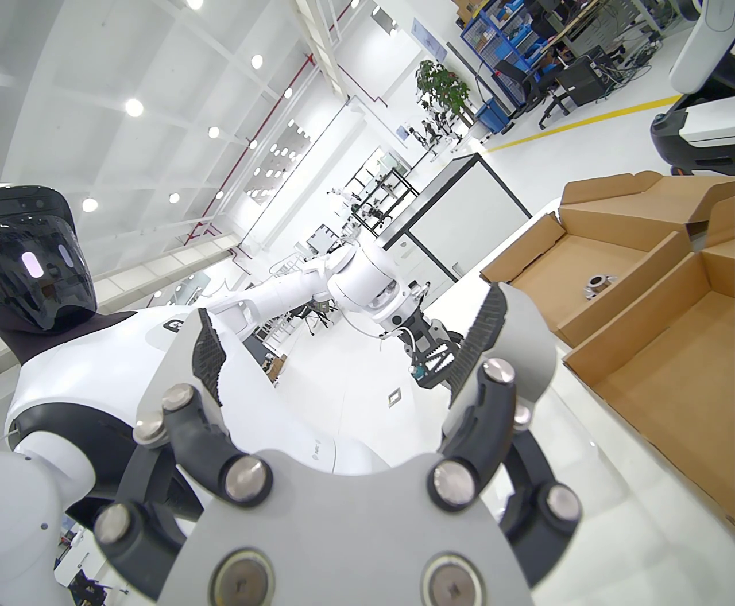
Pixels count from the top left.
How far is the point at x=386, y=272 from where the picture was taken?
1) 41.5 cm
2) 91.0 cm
1) 41.5 cm

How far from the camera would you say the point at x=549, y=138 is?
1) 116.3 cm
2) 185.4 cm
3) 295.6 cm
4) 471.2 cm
3) 295.6 cm

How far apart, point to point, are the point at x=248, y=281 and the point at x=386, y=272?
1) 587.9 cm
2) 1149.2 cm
1) 587.9 cm

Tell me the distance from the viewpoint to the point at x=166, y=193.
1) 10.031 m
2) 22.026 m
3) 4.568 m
3) 4.568 m

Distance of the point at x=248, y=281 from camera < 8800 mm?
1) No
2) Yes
2) Yes

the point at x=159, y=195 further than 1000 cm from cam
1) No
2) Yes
1) No

